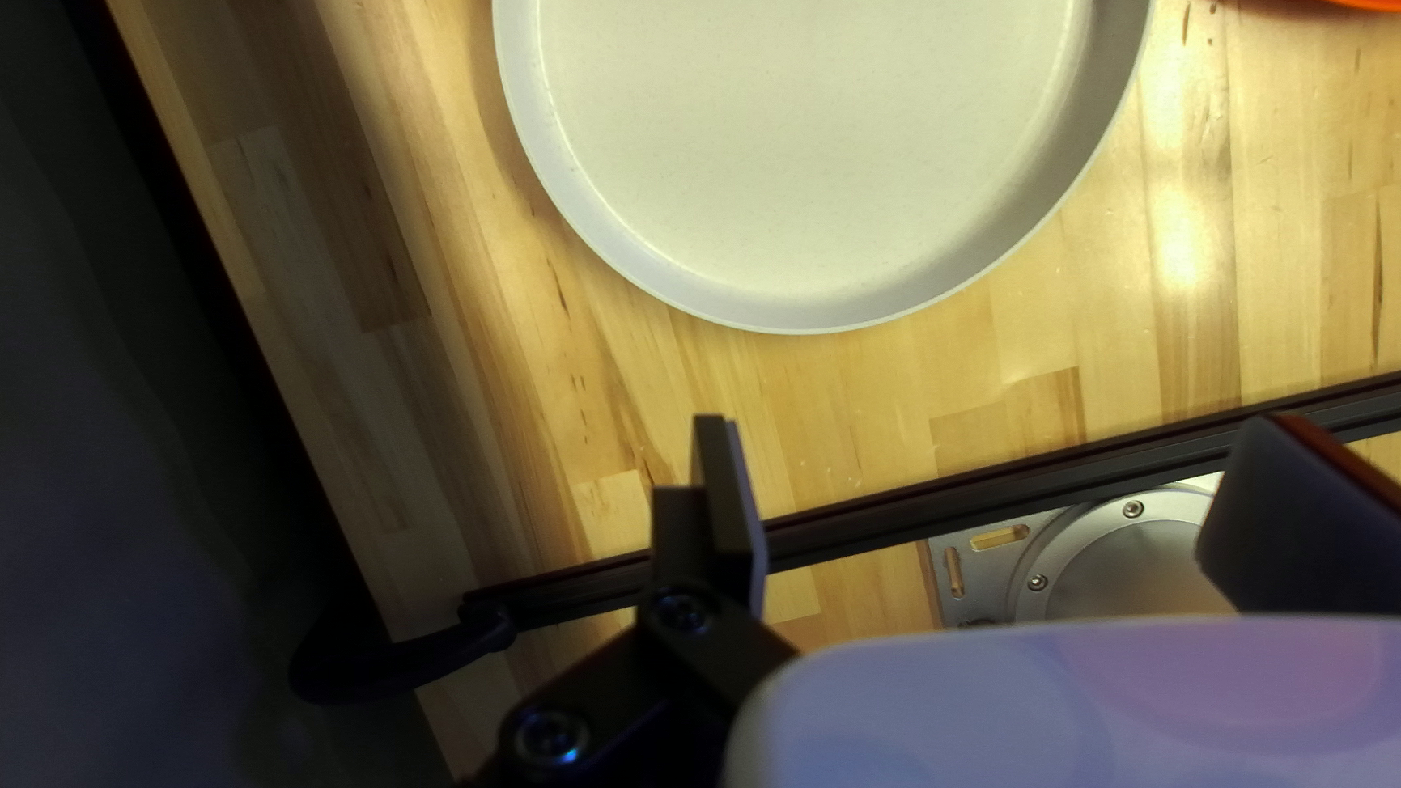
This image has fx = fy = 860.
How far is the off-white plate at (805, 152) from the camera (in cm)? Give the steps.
Actual size ≈ 22.3 cm
Edges: (532, 164), (1086, 164)
Size in the image = 1086 - 532 = 554 px
Depth = focal length · actual size / size in the image = 860 · 22.3 / 554 = 34.6 cm
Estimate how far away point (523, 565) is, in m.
0.44
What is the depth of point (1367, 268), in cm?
37.4
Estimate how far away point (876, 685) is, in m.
0.07
